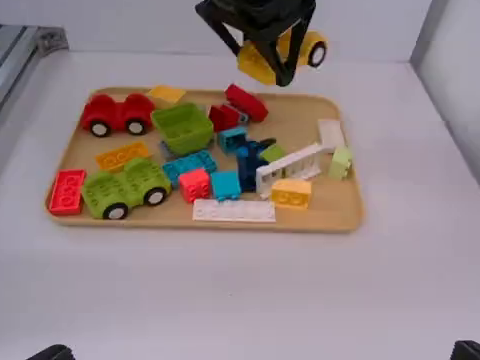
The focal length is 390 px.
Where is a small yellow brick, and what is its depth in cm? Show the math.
Pixel: (291, 193)
Opposite edges: (271, 194), (311, 194)
Apparent size = 311 - 271 = 40 px
Physical size ≈ 4.8 cm
Depth = focal length × physical size / apparent size = 390 × 4.8 / 40 = 46.8 cm
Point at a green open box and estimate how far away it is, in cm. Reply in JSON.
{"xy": [183, 129], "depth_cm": 52.7}
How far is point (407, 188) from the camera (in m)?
0.530
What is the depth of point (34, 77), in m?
0.624
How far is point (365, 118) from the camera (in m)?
0.624
